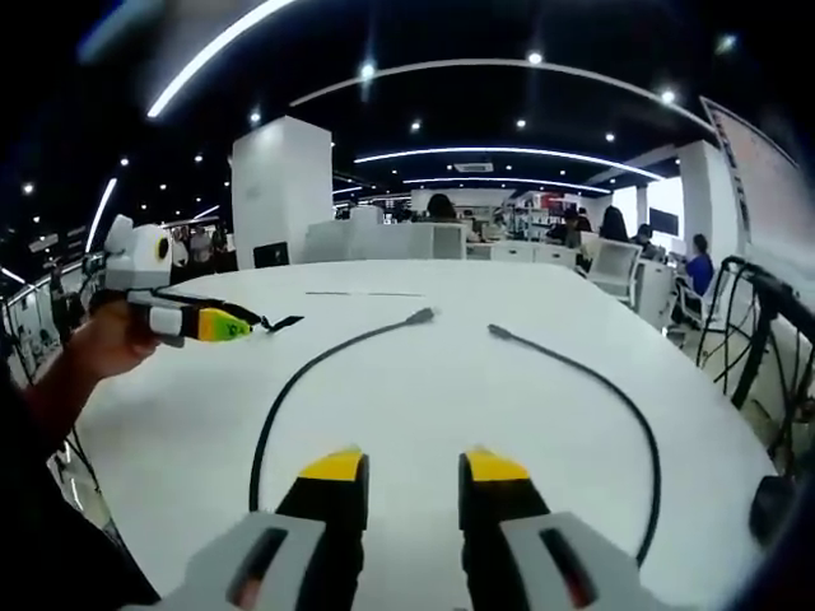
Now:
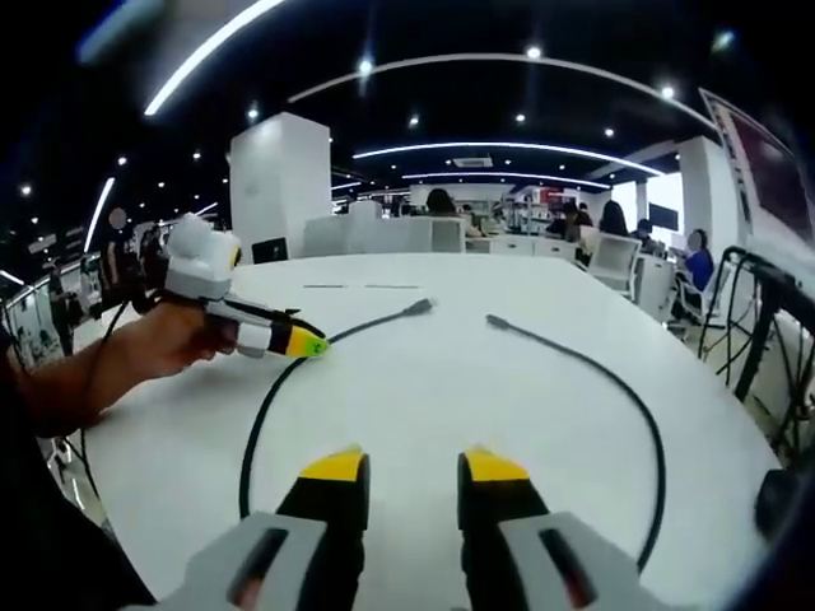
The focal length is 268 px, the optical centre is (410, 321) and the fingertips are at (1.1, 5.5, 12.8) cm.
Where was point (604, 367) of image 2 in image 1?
[604, 377]
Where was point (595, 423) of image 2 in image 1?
[594, 432]
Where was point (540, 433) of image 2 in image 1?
[541, 442]
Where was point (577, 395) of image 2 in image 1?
[577, 404]
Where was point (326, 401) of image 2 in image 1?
[332, 409]
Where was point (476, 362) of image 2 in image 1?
[479, 372]
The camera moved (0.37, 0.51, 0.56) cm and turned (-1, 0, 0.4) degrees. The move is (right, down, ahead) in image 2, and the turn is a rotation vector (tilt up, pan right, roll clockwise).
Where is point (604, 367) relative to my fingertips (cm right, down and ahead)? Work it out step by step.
Match in image 1: (604, 377)
Lens distortion: too large to triangulate
Depth by eye ≈ 20.5 cm
Right of the camera ≈ 18.7 cm
Down from the camera ≈ 4.5 cm
From the fingertips = (right, down, depth) - fingertips = (18.7, 4.5, 20.5) - (1.1, 5.5, 12.8) = (17.6, -1.0, 7.7) cm
Between the fingers? no
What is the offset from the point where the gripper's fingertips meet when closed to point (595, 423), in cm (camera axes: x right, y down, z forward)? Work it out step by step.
Match in image 1: (594, 432)
Lens distortion: too large to triangulate
Depth by eye ≈ 14.8 cm
Right of the camera ≈ 13.2 cm
Down from the camera ≈ 7.3 cm
From the fingertips = (right, down, depth) - fingertips = (13.2, 7.3, 14.8) - (1.1, 5.5, 12.8) = (12.1, 1.8, 2.0) cm
Between the fingers? no
